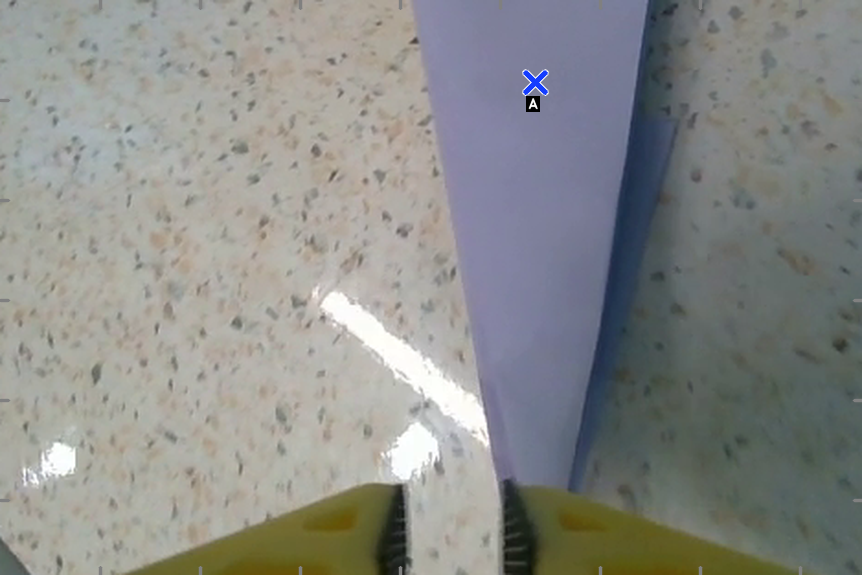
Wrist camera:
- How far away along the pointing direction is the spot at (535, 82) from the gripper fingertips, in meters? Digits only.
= 0.066
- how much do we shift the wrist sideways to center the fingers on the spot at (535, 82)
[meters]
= right: 0.015
